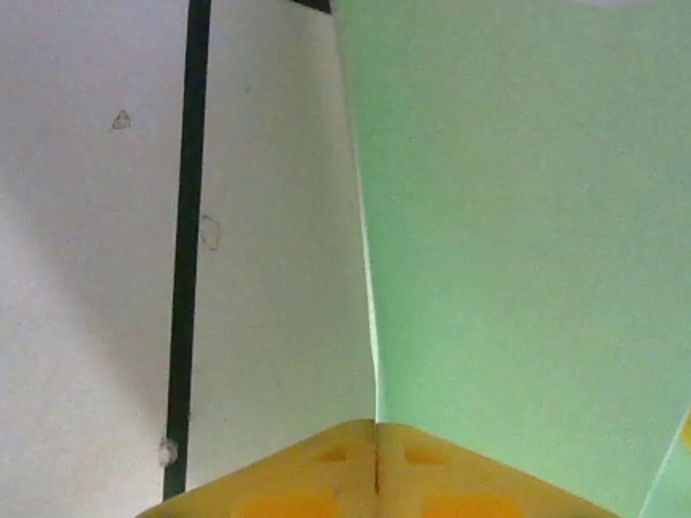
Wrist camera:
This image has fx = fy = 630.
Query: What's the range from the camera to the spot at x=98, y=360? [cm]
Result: Approximately 9.4 cm.
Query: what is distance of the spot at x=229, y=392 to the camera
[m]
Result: Close to 0.110 m.
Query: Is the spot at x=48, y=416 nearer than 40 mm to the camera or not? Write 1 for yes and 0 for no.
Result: 0
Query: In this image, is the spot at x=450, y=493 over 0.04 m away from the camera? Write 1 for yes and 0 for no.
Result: 1
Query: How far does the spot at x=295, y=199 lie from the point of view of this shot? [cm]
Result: It's roughly 11.6 cm from the lens.
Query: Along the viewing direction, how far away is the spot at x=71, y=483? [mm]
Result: Around 93 mm.
